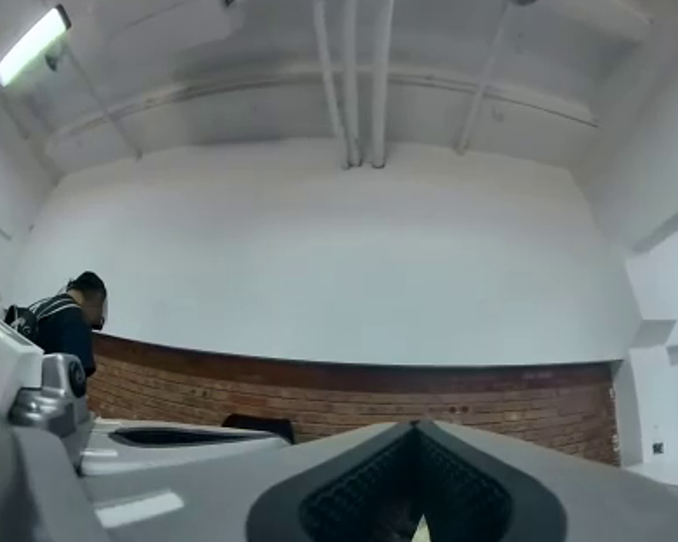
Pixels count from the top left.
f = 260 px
> Straight-line distance, the point at <308, 112> to the point at <357, 403>, in centimeters? Number only.
197
> What's the depth of the point at <223, 188> in this frame, in centimeters? Number only.
192
> How much distance separates the camera from the point at <202, 247>, in centimeters? Number only.
170
> What's the camera depth reading for the point at <372, 358>, in centimeters? Number only.
126
> How far is the point at <357, 403> from where the picture was taken, in centimeters? Number only.
129
> I want to know how far the point at <308, 112> is from the camera. Measure in centimeters. Number only.
186
> Distance of the point at <444, 251> from the lens, in centimeters? Number only.
146
